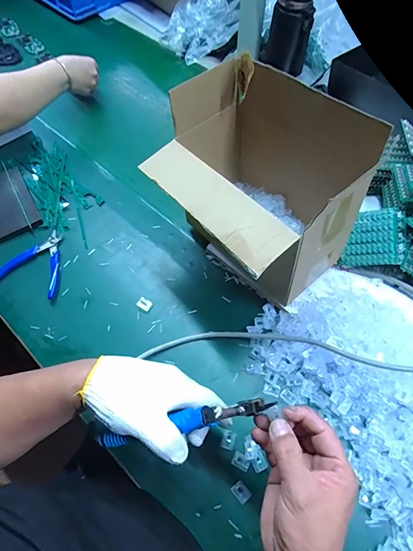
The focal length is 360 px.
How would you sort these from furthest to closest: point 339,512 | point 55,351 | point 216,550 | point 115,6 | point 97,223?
point 115,6 → point 97,223 → point 55,351 → point 216,550 → point 339,512

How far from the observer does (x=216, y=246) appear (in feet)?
1.901

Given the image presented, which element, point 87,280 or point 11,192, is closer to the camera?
point 87,280

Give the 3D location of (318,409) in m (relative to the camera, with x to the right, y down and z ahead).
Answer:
(0.145, 0.173, 0.462)

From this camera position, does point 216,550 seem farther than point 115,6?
No

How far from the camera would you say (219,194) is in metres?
0.420

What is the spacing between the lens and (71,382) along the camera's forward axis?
35.8 cm

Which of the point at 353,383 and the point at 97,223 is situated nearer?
the point at 353,383

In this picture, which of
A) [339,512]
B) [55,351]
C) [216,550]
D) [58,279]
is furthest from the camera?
[58,279]

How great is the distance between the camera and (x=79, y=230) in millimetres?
610

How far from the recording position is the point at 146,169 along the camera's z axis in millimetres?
457

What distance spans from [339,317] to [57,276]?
42.3cm

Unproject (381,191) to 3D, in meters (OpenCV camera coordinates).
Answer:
(0.305, -0.146, 0.623)

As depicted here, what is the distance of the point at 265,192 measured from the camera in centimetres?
58.6

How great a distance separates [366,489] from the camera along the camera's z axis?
16.18 inches

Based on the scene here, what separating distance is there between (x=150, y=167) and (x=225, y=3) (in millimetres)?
665

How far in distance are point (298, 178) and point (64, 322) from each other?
0.405 meters

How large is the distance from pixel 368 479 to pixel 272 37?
821mm

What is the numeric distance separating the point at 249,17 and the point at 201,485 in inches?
33.16

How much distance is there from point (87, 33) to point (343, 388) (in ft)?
3.689

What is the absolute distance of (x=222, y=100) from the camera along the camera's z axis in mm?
492

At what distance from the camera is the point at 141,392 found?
0.365 meters

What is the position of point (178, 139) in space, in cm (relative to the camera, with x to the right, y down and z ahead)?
(-3.8, -18.4, 48.2)
